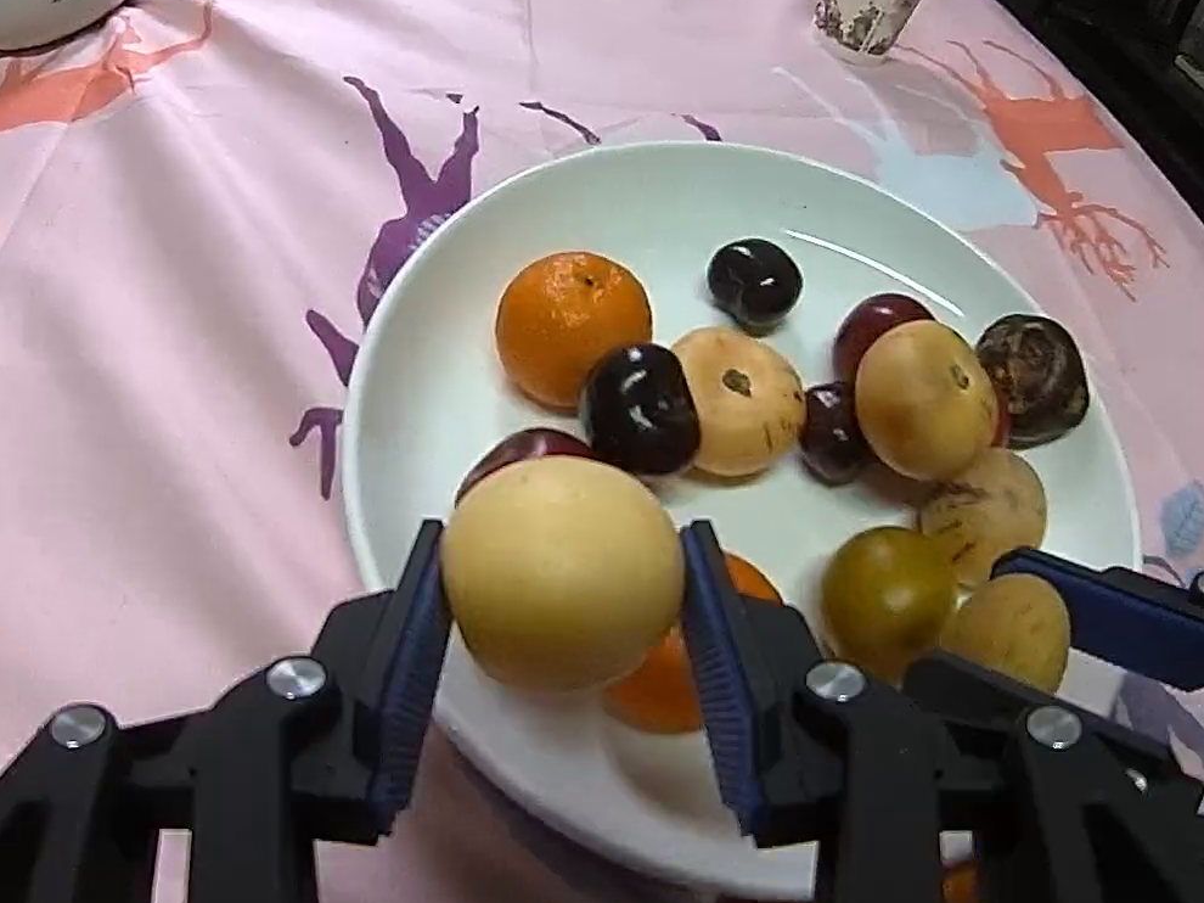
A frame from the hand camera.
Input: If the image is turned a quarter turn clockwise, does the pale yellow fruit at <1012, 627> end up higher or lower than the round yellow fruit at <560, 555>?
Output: Lower
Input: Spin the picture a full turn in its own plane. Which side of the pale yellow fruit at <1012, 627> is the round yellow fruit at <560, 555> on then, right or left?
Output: Left
